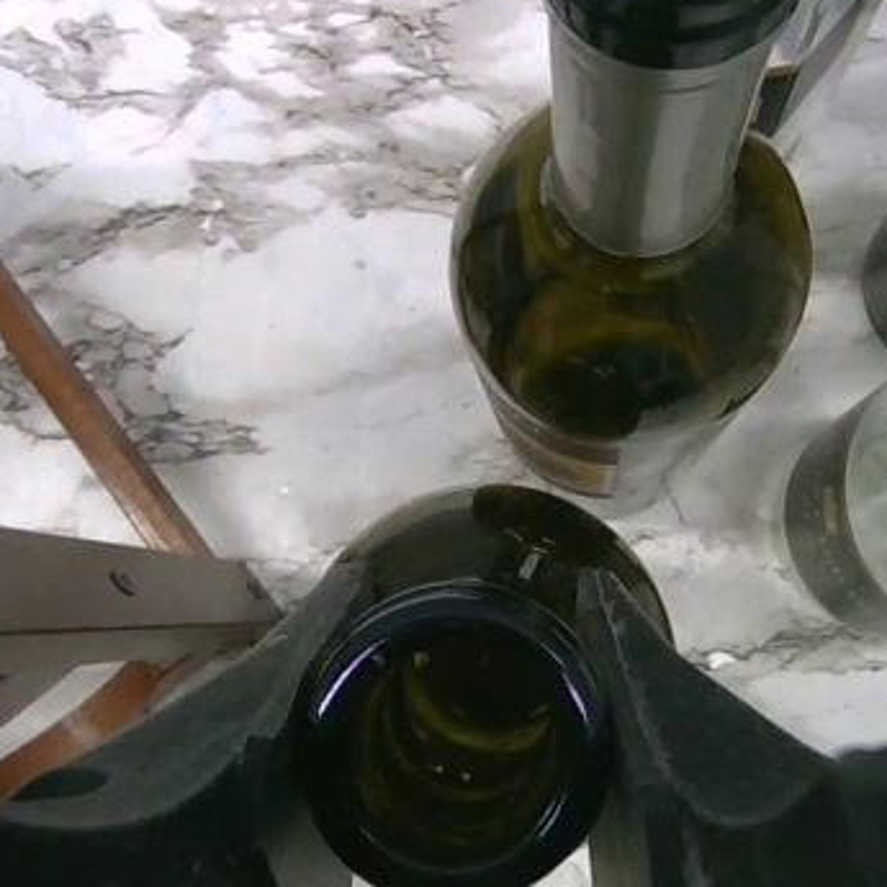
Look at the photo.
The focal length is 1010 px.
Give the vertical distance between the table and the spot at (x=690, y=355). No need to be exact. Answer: approx. 8 in
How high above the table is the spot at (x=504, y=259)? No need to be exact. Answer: approx. 8 in
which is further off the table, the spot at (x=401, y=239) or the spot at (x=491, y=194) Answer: the spot at (x=491, y=194)
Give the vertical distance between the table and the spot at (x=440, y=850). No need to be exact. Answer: approx. 11 in
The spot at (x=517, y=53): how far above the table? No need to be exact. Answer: approx. 0 in
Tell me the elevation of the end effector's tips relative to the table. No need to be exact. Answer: approx. 9 in
